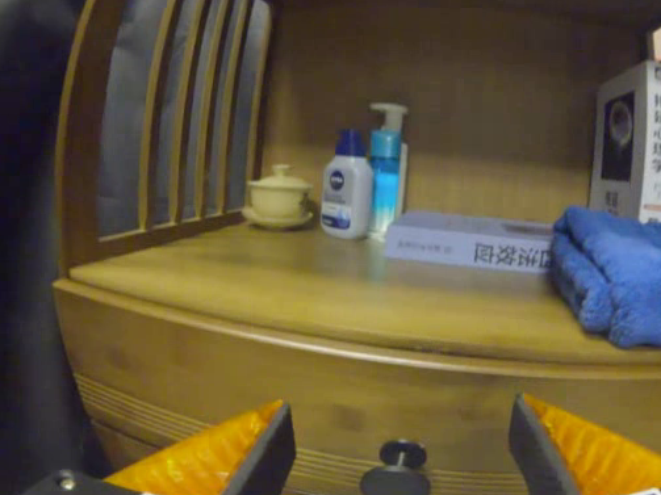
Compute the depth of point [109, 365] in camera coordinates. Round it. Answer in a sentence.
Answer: It's 11 inches away.
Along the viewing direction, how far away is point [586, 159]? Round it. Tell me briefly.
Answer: 19 inches, roughly.
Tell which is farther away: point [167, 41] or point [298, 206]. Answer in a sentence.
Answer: Point [298, 206] is deeper.
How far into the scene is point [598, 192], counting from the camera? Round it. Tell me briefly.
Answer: 17 inches, roughly.
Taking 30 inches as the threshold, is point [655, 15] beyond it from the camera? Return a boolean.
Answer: false
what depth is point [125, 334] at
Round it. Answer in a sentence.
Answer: The camera is 10 inches from point [125, 334].
